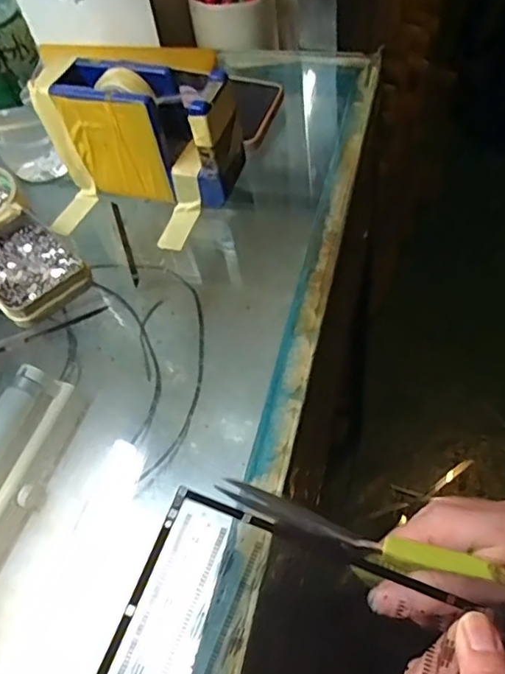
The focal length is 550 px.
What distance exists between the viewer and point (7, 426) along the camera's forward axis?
1.567ft

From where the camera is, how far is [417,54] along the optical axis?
1175 mm

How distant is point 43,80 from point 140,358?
0.26 m

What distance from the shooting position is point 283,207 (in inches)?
27.68

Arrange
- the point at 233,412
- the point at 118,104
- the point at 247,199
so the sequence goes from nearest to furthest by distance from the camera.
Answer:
the point at 118,104 → the point at 233,412 → the point at 247,199

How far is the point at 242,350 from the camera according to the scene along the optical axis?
569mm

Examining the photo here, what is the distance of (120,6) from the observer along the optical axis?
56.6 centimetres

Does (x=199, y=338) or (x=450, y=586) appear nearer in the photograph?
(x=450, y=586)

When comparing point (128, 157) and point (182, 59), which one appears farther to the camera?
point (182, 59)

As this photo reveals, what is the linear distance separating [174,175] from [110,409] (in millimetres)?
242

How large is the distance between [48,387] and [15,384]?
27 mm

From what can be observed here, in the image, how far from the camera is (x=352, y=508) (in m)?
1.07

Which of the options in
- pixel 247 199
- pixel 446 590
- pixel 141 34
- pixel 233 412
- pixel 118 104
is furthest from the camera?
pixel 247 199

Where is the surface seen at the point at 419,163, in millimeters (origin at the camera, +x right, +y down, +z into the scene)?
(461, -457, 1540)

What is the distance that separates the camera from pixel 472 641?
0.22 meters

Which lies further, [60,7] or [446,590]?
[60,7]

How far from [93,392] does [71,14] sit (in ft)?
1.20

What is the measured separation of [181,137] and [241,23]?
0.22 metres

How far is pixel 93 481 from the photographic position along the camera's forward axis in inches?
19.78

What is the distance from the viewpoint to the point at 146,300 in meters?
0.62

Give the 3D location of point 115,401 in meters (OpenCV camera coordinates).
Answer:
(-0.133, 0.069, 0.555)

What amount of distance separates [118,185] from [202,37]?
256 millimetres

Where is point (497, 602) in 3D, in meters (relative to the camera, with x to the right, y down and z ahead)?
(0.114, 0.124, 0.235)
